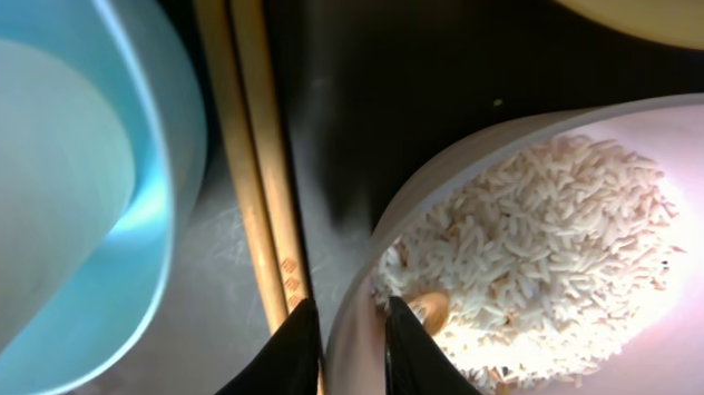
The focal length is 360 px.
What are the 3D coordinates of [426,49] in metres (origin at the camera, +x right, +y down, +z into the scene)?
(0.020, -0.040, 0.097)

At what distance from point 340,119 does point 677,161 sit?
92 millimetres

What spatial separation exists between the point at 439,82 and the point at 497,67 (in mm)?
16

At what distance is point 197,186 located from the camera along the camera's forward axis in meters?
0.108

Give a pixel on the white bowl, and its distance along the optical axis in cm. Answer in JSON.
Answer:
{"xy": [440, 165], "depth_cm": 9.9}

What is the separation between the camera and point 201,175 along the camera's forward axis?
4.23 inches

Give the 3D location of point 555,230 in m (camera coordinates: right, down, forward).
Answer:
(0.055, 0.009, 0.098)

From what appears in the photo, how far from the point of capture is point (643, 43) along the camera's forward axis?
0.317 ft

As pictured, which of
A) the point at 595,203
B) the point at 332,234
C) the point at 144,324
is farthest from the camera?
the point at 332,234

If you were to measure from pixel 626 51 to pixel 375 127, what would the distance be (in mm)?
70

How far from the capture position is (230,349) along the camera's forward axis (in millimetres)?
139

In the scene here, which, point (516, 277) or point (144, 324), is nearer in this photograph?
point (144, 324)

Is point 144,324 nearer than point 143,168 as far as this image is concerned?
Yes

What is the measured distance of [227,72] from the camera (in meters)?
0.096

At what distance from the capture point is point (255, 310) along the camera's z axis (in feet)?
0.430

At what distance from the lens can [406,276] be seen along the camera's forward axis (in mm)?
105

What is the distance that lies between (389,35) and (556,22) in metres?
0.044

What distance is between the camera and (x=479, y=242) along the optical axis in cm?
9.8

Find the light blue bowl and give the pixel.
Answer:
(95,199)
